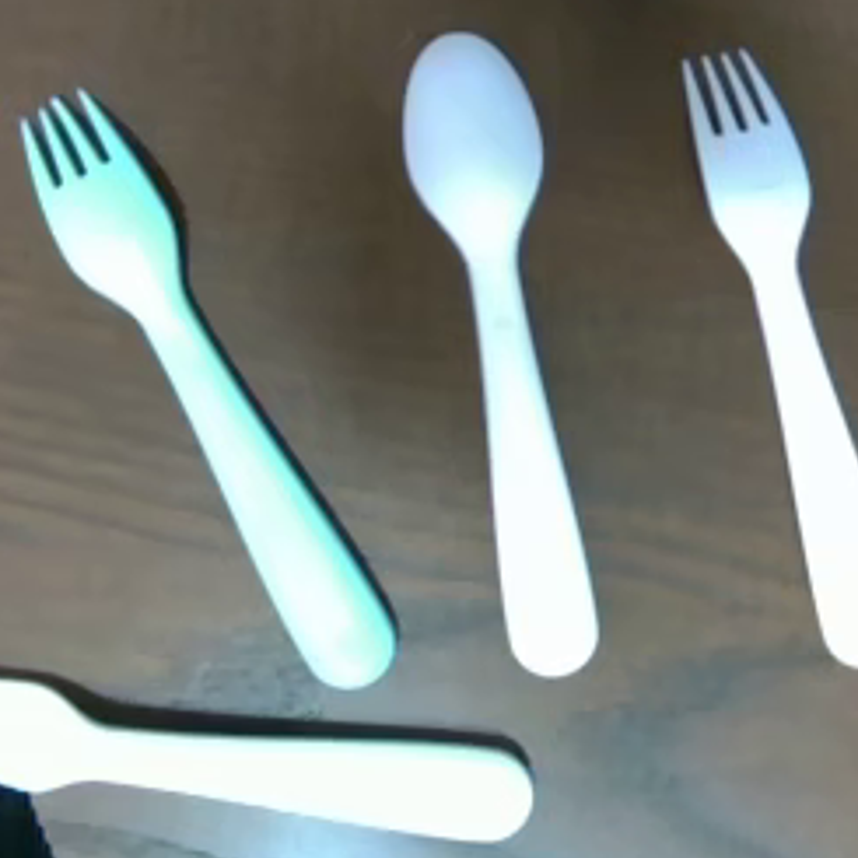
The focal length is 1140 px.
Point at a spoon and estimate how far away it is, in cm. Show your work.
Position in the image: (467, 110)
Endpoints: (454, 33), (561, 675)
Span in pixels = √((561 - 454)² + (675 - 33)²) = 651 px
Physical span ≈ 16.2 cm
Distance from the camera = focal length × physical span / span in pixels = 1140 × 16.2 / 651 = 28.4 cm
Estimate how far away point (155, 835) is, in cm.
27.2
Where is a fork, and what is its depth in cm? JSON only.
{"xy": [747, 145], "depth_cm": 28.4}
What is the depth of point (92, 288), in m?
0.273
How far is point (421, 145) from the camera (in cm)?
27.9
